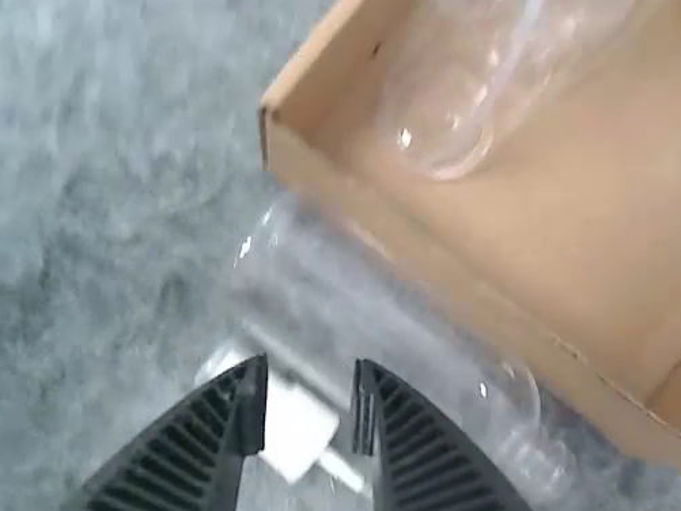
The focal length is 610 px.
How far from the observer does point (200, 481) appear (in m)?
0.096

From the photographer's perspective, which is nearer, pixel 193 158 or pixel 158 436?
pixel 158 436

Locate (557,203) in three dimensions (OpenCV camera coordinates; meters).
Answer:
(0.076, -0.018, 0.218)

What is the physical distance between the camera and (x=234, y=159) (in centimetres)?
21.3

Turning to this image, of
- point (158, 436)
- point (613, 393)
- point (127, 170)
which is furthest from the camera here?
point (127, 170)

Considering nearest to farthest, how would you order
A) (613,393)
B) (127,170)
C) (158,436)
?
(158,436), (613,393), (127,170)

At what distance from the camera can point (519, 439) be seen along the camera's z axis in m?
0.205

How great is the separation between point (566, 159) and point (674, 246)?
4.9 centimetres

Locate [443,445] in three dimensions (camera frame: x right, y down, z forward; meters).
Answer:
(0.018, 0.033, 0.105)

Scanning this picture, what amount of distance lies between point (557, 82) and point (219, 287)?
0.142m

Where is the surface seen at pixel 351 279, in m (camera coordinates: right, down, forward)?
(0.004, 0.008, 0.209)

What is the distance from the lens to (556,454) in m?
0.206

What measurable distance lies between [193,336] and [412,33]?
13.6cm

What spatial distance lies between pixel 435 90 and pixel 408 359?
9.7 centimetres

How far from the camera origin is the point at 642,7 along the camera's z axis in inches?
9.41

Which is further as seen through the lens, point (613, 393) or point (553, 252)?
point (553, 252)

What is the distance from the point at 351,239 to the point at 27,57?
0.128 m

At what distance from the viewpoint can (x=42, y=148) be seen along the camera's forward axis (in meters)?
0.208

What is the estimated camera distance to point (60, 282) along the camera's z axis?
0.652 feet

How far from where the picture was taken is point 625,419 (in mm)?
182

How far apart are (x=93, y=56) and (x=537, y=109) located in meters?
0.158

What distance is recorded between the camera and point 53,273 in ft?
0.654
